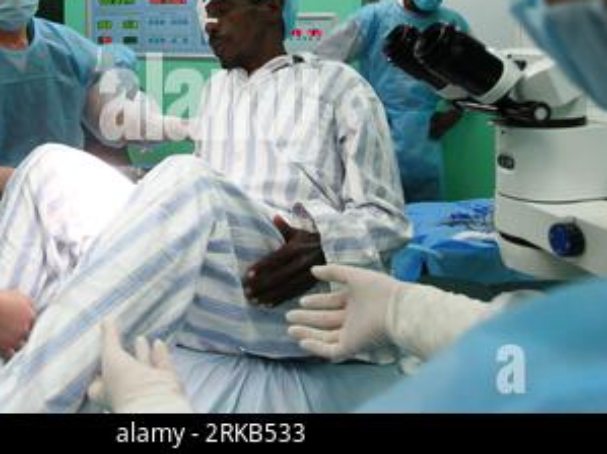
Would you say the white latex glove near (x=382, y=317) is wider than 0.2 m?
no

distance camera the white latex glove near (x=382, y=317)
It's about 1.40 m away.

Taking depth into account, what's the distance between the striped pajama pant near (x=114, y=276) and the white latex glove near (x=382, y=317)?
Estimated: 0.37 m.

